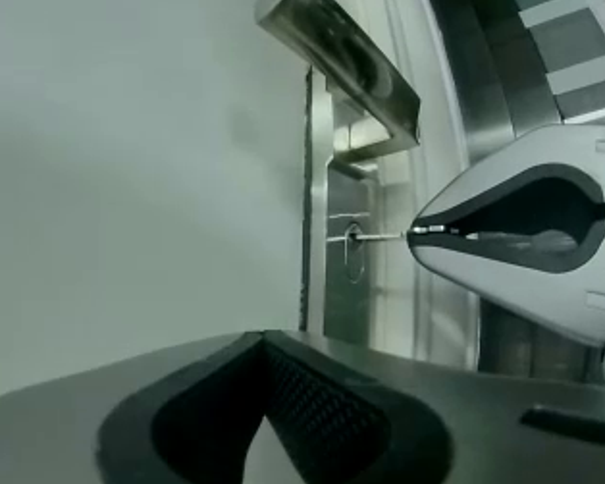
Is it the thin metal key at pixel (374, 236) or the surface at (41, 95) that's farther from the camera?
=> the thin metal key at pixel (374, 236)
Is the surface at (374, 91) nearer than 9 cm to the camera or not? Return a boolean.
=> false
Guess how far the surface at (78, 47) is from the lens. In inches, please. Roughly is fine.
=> 3 in
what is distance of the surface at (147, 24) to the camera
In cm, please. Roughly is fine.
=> 10 cm
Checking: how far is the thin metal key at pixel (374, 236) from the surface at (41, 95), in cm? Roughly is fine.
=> 21 cm
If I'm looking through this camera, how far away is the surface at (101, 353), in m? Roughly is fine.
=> 0.09 m
